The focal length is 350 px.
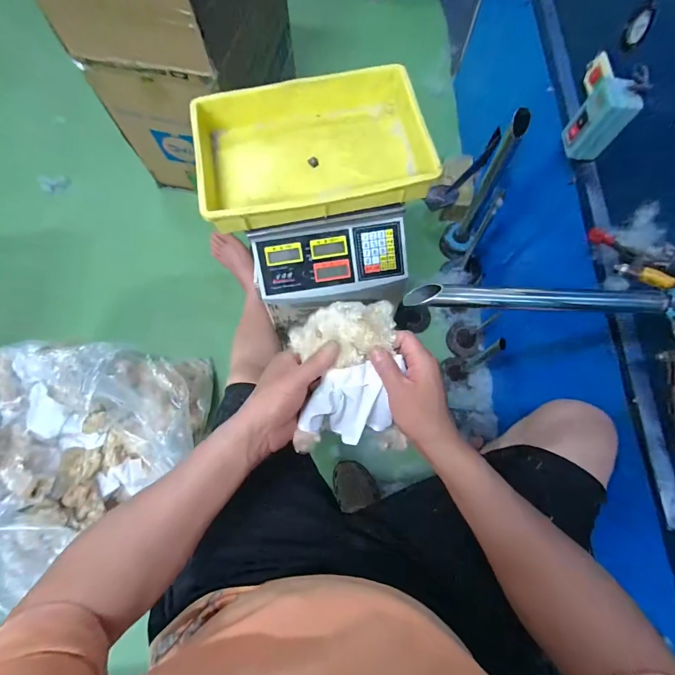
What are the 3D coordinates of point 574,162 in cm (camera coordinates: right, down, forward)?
(42.5, -31.3, 63.0)

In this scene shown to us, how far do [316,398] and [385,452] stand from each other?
59.1cm

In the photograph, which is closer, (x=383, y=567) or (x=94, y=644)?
(x=94, y=644)

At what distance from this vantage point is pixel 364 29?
1515 mm

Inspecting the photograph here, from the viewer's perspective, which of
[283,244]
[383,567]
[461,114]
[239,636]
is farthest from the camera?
[461,114]

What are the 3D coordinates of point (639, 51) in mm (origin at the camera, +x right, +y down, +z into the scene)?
(450, -427, 523)

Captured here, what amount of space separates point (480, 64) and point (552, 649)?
1.409 m

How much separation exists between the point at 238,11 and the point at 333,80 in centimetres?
42.8

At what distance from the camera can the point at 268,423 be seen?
365 millimetres

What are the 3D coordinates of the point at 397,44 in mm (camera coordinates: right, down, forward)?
(254, -1240, 1485)

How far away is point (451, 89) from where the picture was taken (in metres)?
1.347

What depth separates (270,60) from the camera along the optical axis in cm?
102.1

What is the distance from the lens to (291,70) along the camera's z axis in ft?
3.855

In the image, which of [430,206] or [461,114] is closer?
[430,206]

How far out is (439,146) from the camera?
121.9cm

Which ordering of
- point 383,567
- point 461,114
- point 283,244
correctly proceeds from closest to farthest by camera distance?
1. point 383,567
2. point 283,244
3. point 461,114

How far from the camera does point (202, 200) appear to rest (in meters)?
0.516

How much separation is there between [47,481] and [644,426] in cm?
106.5

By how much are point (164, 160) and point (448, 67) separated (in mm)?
1165

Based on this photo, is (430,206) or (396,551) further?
(430,206)

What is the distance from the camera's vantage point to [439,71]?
1.413 m

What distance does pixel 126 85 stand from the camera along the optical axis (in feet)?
2.963

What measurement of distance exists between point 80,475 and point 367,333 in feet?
2.648
